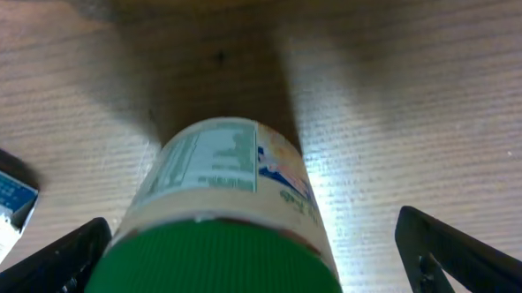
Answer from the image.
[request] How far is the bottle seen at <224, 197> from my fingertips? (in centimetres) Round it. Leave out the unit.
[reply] 3
